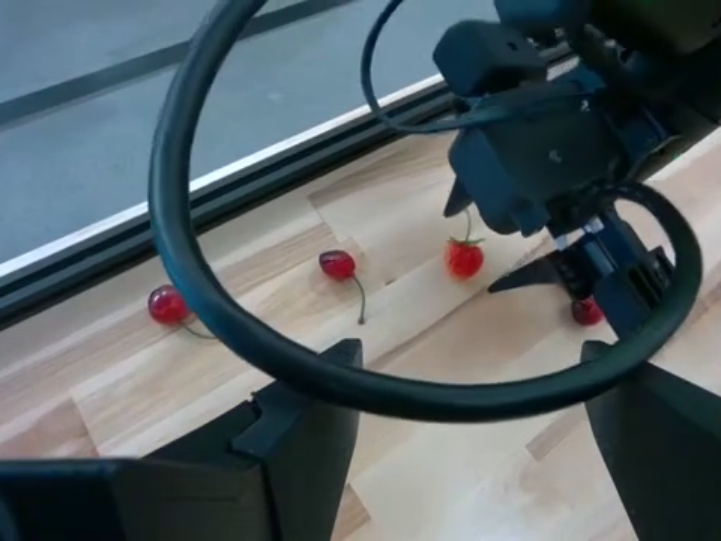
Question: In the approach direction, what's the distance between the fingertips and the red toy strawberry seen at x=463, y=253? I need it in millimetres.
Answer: About 222 millimetres.

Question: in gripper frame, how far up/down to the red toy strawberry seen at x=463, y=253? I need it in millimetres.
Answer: Down by 44 millimetres.

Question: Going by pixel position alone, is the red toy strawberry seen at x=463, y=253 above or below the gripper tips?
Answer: Above.

